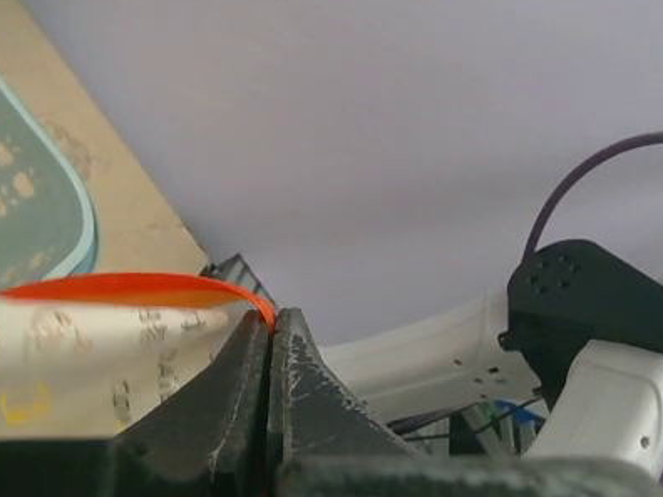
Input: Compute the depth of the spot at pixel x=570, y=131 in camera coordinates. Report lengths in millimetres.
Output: 723 millimetres
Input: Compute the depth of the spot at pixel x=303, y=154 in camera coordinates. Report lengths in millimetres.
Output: 783 millimetres
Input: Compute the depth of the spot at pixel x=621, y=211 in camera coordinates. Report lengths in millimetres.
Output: 760 millimetres
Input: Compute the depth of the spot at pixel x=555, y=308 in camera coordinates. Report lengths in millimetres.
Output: 377 millimetres
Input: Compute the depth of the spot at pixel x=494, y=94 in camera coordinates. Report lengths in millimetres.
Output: 717 millimetres
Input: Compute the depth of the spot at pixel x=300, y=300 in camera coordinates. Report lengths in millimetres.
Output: 877 millimetres
